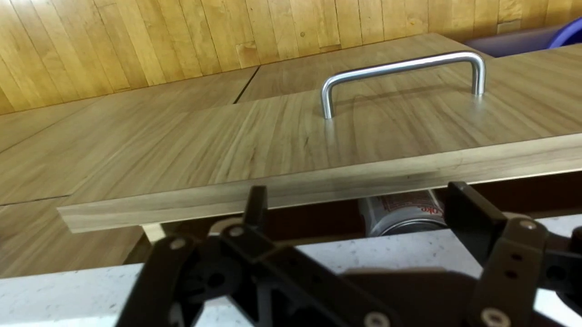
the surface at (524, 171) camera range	0.168 metres
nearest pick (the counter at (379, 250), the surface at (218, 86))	the counter at (379, 250)
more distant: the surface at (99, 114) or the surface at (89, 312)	the surface at (99, 114)
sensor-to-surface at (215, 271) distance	0.114 metres
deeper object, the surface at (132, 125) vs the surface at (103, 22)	the surface at (103, 22)
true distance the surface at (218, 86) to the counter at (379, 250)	0.637 metres
